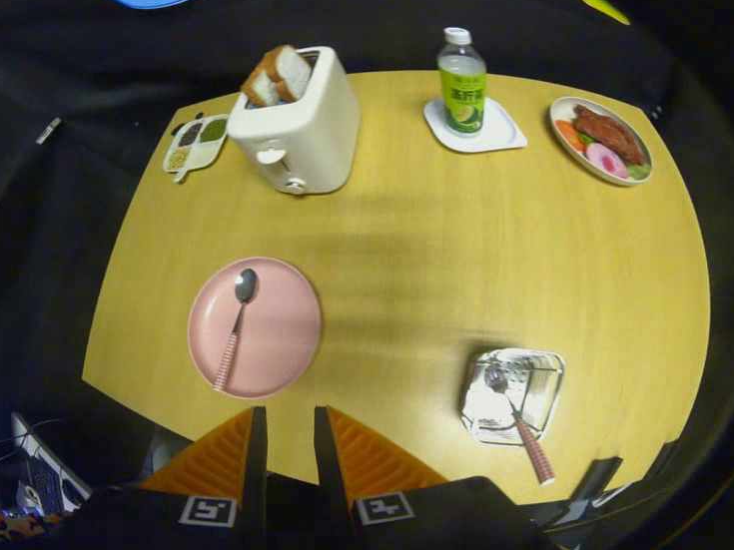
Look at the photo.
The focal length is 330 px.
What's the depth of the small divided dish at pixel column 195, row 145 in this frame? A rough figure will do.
Roughly 59 cm
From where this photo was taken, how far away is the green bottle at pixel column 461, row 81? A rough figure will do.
Roughly 33 cm
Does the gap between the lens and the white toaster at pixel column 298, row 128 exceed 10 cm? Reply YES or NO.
YES
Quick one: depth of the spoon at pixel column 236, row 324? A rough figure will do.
Roughly 43 cm
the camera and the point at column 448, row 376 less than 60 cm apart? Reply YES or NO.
YES
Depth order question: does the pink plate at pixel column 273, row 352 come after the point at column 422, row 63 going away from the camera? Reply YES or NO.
NO
